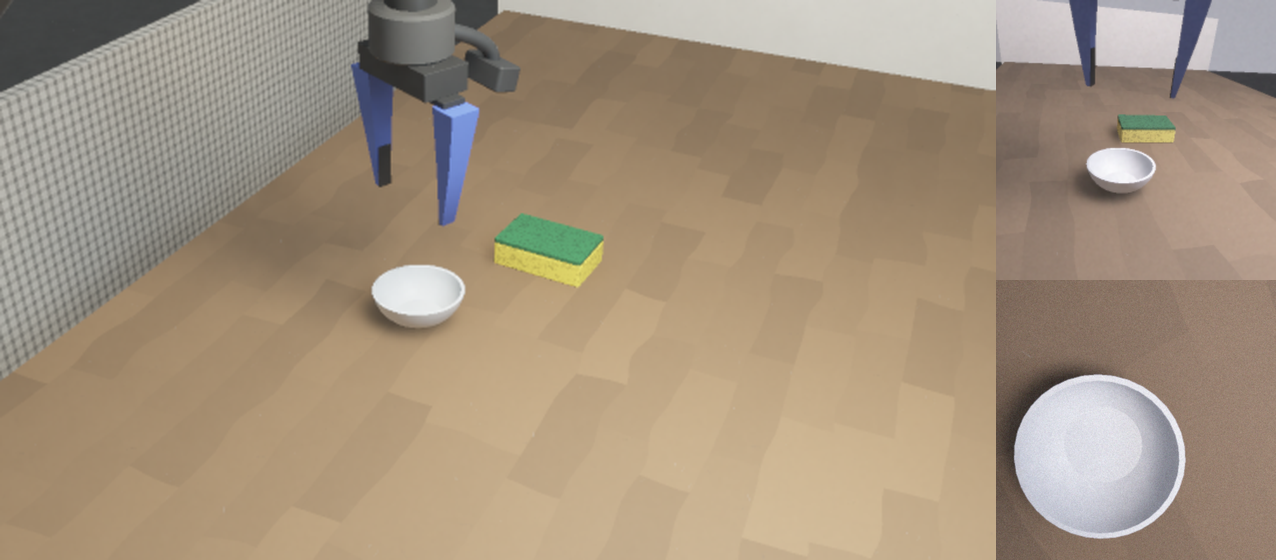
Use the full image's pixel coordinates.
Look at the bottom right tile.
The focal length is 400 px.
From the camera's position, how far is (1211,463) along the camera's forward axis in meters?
0.241

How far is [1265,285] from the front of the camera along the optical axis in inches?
8.59

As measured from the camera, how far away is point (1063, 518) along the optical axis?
0.718 feet

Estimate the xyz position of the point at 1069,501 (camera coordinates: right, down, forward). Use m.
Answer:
(-0.038, 0.047, 0.228)

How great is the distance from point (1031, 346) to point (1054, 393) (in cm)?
4.2

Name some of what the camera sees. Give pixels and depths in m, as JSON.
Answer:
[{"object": "bowl", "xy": [1099, 456], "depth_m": 0.235}]

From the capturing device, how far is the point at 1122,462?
0.236 m

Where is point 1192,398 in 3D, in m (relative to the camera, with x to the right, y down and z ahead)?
(0.033, -0.012, 0.232)

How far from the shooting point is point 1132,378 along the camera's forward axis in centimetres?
22.9

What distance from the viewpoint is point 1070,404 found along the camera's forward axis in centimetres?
22.2

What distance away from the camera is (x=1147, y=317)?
0.221m

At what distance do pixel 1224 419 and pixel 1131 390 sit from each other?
62 mm

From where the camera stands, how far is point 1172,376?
22.9cm
